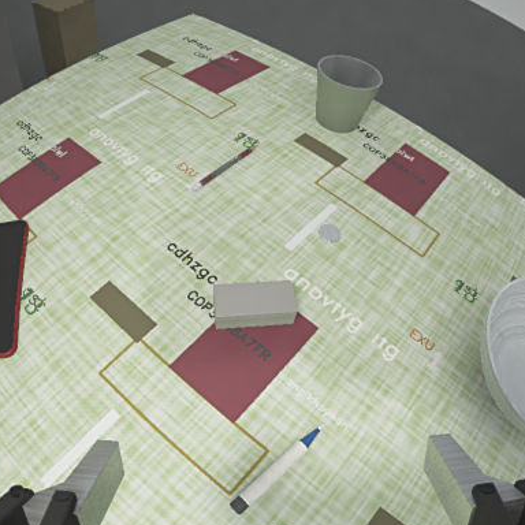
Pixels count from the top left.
Question: what correction lines the end effector up with the pencil at (x=222, y=168)? horizontal and vertical
(in cm)
Answer: 5.4 left, then 11.6 up

Question: which way to nudge the arm for the coin at (x=330, y=233), left or right
Answer: right

Question: What left/right and up/down correction puts the marker at (x=274, y=472) dead ahead of the jaws? (in cm)
Answer: 0.2 right, then 11.6 down

Question: Estimate how far the block at (x=253, y=304) sits to the left or right of the gripper tips. (in cm)
Answer: 1.5 left

Question: What is the remaining forward travel for the fingers to reach the marker at (x=274, y=472)? (in cm) Just the number.
Answer: 15.8

Question: Along the gripper's pointing direction, would the coin at (x=330, y=233) lie beyond a 20 cm advance? True or false?
Answer: True.

Question: Would the hand remain short of the block at (x=253, y=304) following a 20 cm forward move along its axis? True or false?
Answer: True.

Question: To point my fingers straight at the coin at (x=330, y=233), up or down in my image?
Answer: up

